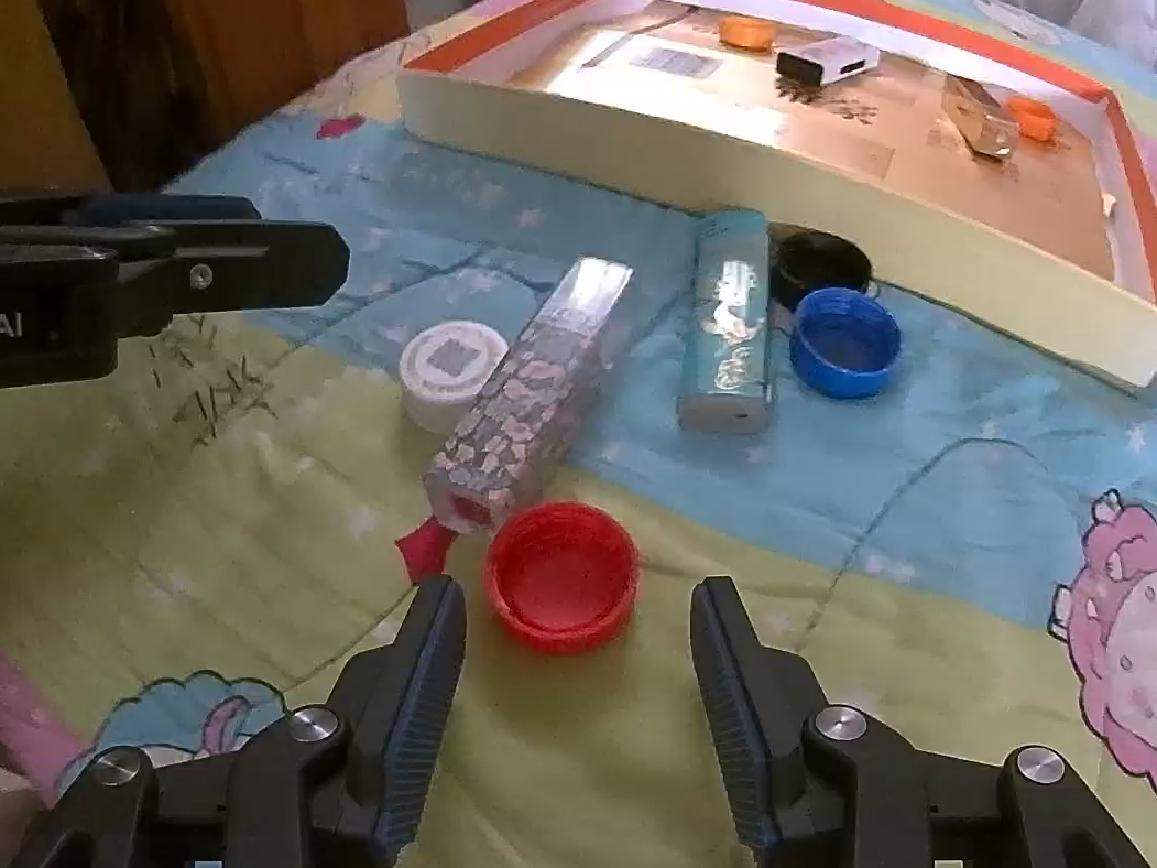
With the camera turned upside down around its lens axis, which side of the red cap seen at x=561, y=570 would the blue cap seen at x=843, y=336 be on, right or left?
Left.
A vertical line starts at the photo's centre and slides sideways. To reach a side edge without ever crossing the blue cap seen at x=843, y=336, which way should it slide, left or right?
Left.
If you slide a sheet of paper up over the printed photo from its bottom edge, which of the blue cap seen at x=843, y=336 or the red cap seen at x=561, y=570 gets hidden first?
The red cap.
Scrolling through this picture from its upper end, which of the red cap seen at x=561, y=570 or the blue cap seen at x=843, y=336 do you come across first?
The blue cap.
